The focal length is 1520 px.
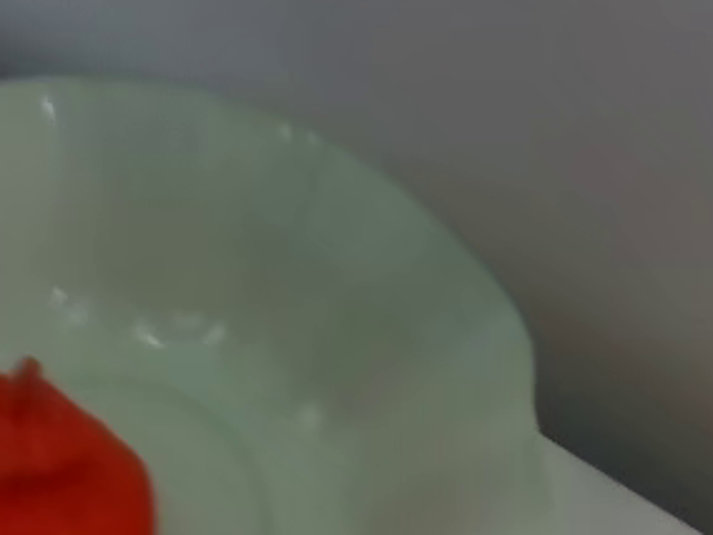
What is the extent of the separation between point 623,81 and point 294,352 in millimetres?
116

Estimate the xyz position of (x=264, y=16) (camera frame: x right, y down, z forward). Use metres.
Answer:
(-0.026, -0.071, 0.437)

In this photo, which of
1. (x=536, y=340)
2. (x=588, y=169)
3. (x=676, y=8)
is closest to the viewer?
(x=676, y=8)

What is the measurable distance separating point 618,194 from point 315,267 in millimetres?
85

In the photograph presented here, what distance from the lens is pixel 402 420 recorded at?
0.397 m

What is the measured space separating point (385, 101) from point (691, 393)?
12.3cm

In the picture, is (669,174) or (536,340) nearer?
(669,174)

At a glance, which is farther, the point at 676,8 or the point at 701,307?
the point at 701,307

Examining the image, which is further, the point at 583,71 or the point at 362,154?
the point at 362,154

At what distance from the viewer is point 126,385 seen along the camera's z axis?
0.419 metres

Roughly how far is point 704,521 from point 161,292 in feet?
0.603

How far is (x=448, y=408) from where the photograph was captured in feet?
1.265

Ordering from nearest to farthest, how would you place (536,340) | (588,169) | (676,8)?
(676,8)
(588,169)
(536,340)

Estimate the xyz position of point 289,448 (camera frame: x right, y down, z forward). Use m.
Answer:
(-0.018, 0.049, 0.413)

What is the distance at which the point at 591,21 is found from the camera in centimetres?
37.9

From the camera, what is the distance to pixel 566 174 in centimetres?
41.4

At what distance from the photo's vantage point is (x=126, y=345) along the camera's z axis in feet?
1.397

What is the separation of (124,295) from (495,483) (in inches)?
4.92

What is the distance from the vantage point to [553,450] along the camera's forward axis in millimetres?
432

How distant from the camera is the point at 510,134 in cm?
41.6

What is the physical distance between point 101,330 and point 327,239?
69 mm

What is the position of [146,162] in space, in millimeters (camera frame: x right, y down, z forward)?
(-57, -29, 419)

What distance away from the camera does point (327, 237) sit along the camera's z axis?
41.4 centimetres
